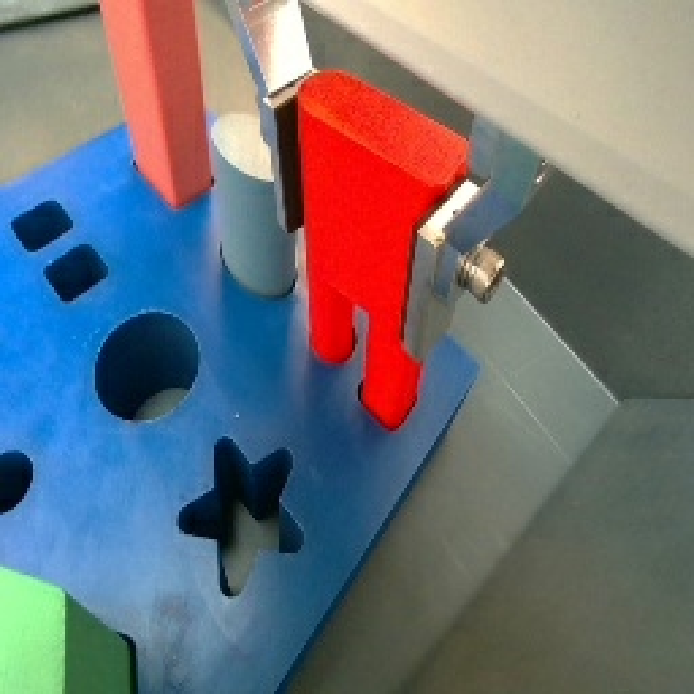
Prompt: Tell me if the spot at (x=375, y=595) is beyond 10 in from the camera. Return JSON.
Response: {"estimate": false}

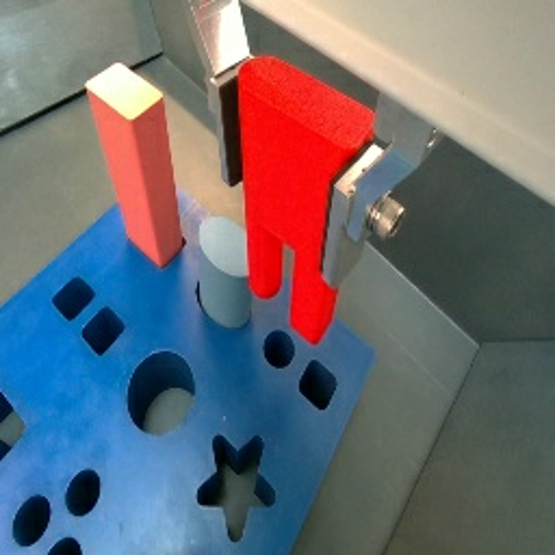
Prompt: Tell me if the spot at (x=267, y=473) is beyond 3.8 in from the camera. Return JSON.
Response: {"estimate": true}

